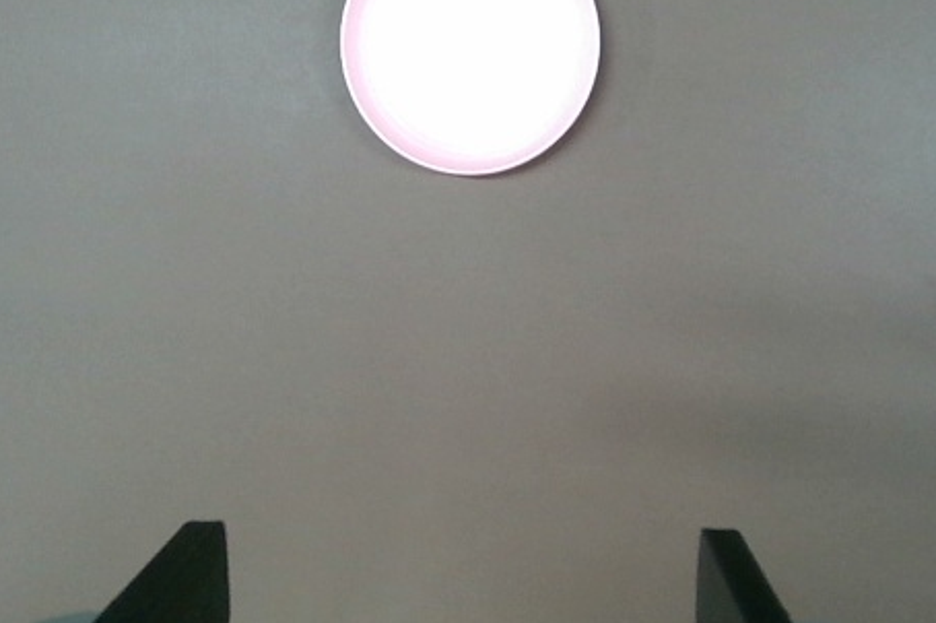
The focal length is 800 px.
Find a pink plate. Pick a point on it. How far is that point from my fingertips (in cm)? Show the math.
Where the fingertips would meet: at (463, 575), depth ≈ 16.4 cm
Pink plate: at (469, 17), depth ≈ 62.2 cm
Ahead = object depth − fingertip depth = 62.2 − 16.4 = 45.8 cm
Right of the fingertips ≈ -2.4 cm
Down from the fingertips ≈ -26.1 cm
Total distance = √(ahead² + right² + down²) = √(45.8² + (-2.4)² + (-26.1)²) = 52.8 cm
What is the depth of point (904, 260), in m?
0.643
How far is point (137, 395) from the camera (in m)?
0.683
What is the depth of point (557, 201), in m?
0.647
